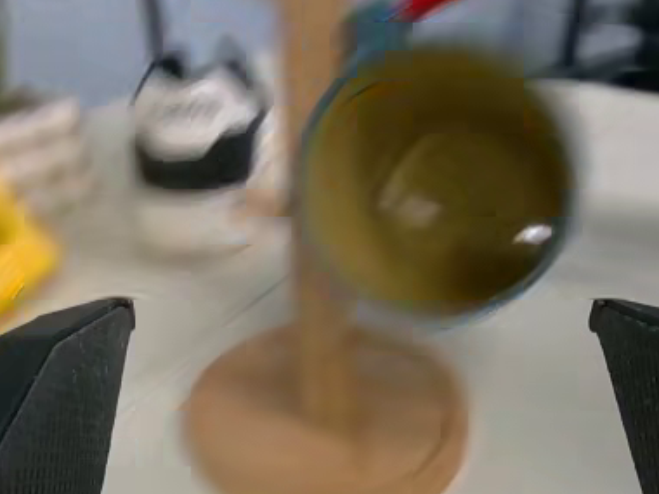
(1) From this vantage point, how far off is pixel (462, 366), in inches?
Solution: Estimated at 13.4 inches.
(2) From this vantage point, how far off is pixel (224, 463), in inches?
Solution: Estimated at 10.9 inches.
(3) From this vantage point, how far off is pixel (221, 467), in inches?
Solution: Estimated at 10.9 inches.
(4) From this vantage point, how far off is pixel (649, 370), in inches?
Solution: Estimated at 3.5 inches.
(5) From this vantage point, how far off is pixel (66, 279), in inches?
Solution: Estimated at 16.3 inches.
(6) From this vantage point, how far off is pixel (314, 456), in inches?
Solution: Estimated at 11.0 inches.
